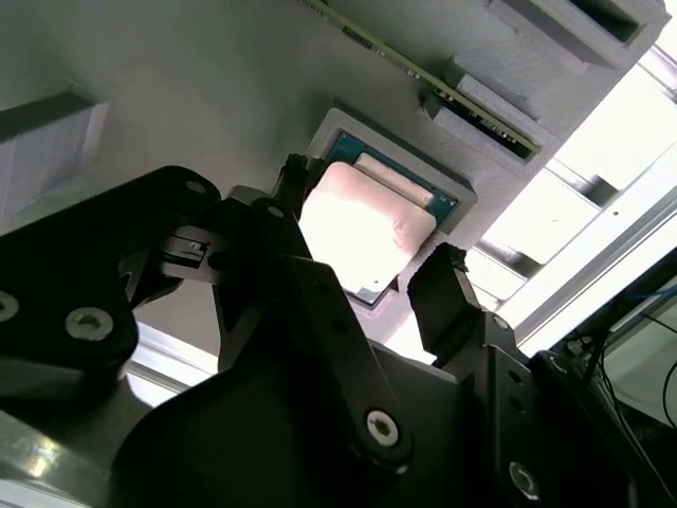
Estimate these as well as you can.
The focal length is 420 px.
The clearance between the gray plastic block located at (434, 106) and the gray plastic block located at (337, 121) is 1 centimeter.
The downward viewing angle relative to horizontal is 58 degrees.
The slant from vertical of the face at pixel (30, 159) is 2 degrees.
